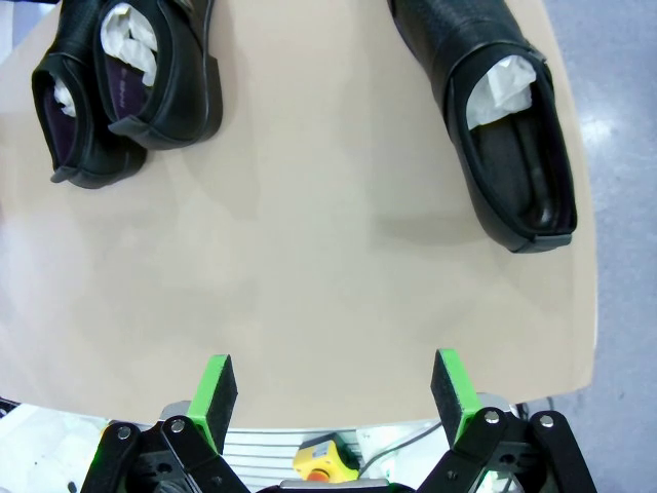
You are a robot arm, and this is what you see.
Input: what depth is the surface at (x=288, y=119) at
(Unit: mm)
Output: I'd say 295 millimetres.
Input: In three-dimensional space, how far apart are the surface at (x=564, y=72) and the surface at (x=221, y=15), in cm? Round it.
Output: Best guess: 30 centimetres.
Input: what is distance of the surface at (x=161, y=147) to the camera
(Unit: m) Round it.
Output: Depth: 0.27 metres.
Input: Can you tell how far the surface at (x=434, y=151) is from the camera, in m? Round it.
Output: The depth is 0.28 metres.
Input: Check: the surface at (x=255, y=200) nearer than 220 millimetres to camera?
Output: No.
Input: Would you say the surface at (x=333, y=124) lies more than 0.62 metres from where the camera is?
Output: No.
